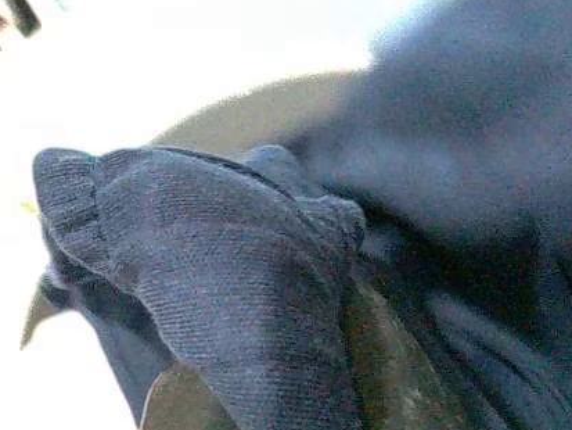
the dark navy ribbed cloth garment near x=215, y=283 camera depth: 2.2 inches
lens-to-point x=172, y=158 distance: 2.7 inches
point x=46, y=196 depth estimate: 3.0 inches
point x=184, y=189 range from camera: 2.5 inches
range to point x=175, y=161: 2.7 inches
straight-line distance the dark navy ribbed cloth garment near x=215, y=283 to point x=105, y=246: 0.8 inches
camera depth of point x=105, y=246: 2.7 inches
